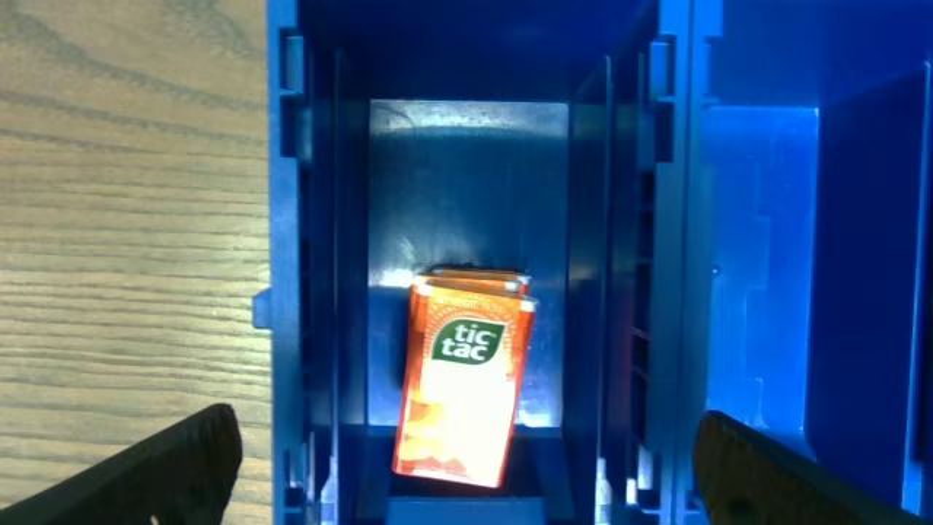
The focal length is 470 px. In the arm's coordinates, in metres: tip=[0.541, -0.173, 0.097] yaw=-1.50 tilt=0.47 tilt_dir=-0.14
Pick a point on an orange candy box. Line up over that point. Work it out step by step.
Orange candy box: at (464, 382)
Where the gripper would land: (450, 378)
Gap right in the image ≈ 0.005 m
Gap up in the image ≈ -0.001 m
Image right, in the arm's axes = (cos(yaw), sin(yaw)) = (cos(-1.50), sin(-1.50)) = (0.071, -0.997)
Image up, in the arm's axes = (-sin(yaw), cos(yaw)) = (0.997, 0.071)
Move = gap right × image right + gap up × image up = 0.005 × (0.071, -0.997) + (-0.001) × (0.997, 0.071) = (-0.001, -0.005) m
New position = tip + move = (0.541, -0.173) + (-0.001, -0.005) = (0.540, -0.178) m
Distance to move = √((-0.001)² + (-0.005)²) = 0.005 m
Lined up before moving (within 0.02 m)? 0.005 < 0.02, so yes
